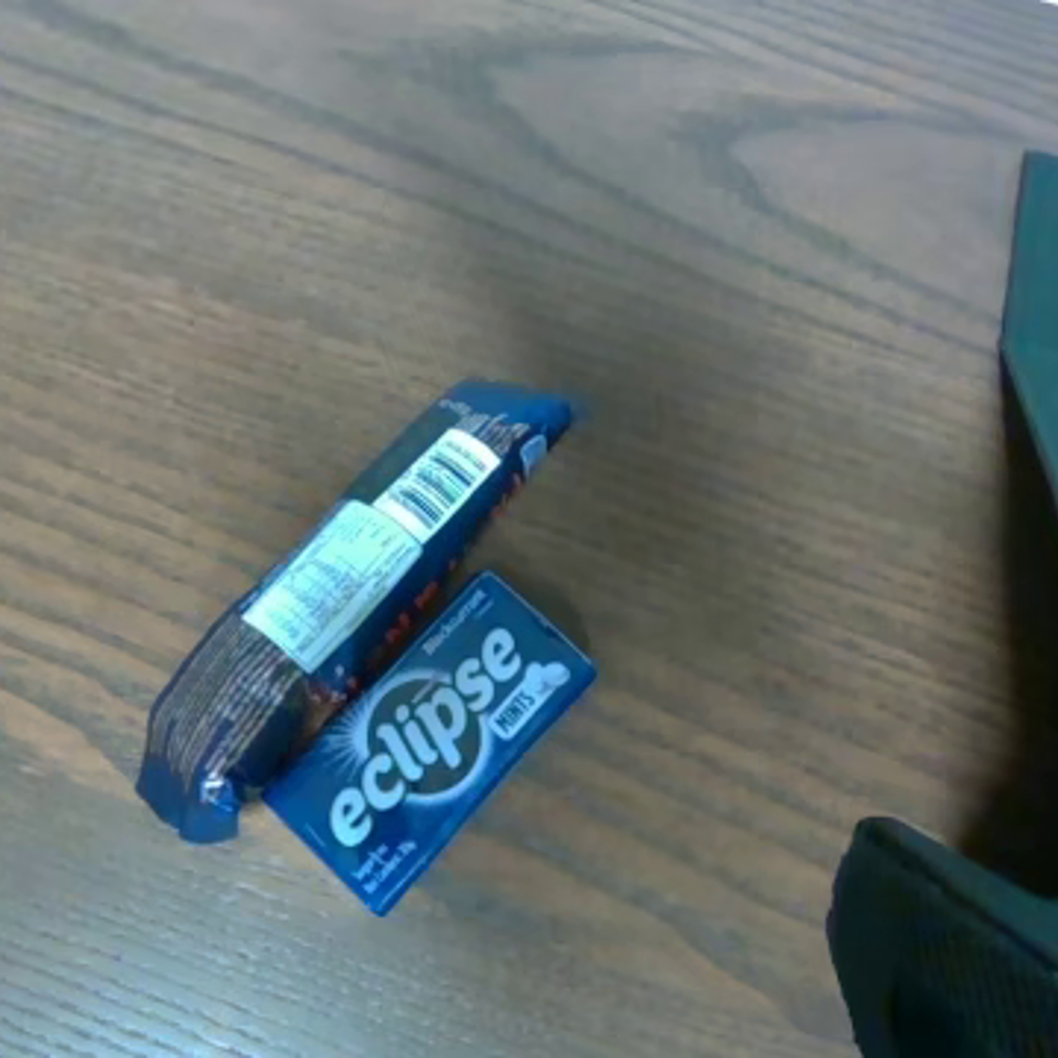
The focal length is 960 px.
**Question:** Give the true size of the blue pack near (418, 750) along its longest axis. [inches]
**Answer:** 3.0

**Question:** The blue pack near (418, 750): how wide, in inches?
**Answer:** 1.4

